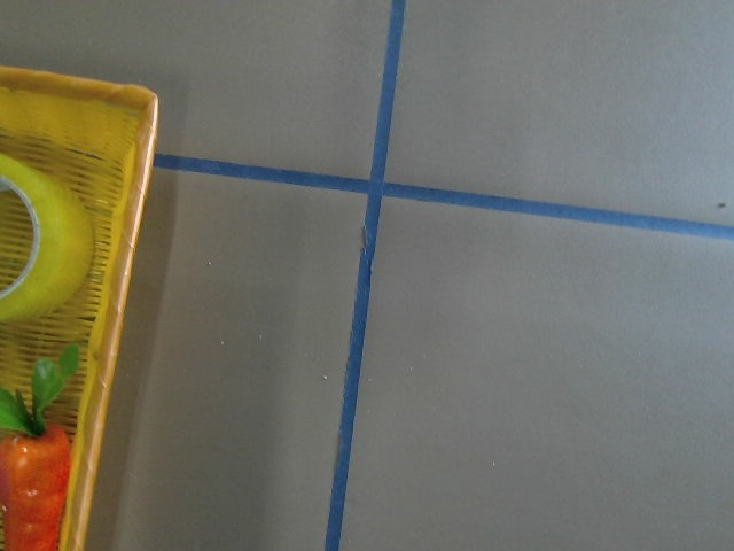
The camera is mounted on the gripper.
Has the spot at pixel 509,522 got more than 52 centimetres of space between it and the camera?
no
The spot at pixel 272,328 and the spot at pixel 509,522: distance (centimeters)? Just the number.
22.1
How far away does the spot at pixel 84,346 sit from the point where this was shot (centimeters)? Just the number.
37.2
What's the camera depth reading for the spot at pixel 606,286 (centimeters)? Just the number.
39.2
